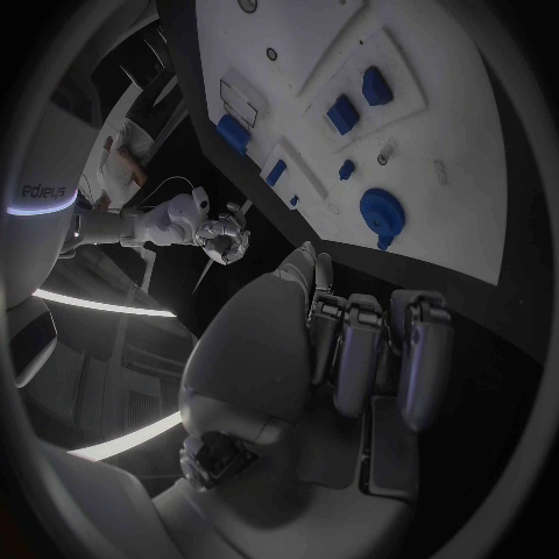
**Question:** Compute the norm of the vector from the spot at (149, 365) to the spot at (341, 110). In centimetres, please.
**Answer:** 314.0 centimetres

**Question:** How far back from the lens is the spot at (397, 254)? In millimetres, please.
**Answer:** 199 millimetres

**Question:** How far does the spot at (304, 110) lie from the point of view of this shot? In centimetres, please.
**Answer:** 13.1 centimetres

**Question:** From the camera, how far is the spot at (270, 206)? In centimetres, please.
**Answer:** 51.5 centimetres

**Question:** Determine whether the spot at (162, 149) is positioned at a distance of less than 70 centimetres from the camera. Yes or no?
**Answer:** no

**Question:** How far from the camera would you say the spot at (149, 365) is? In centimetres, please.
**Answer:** 191.0 centimetres

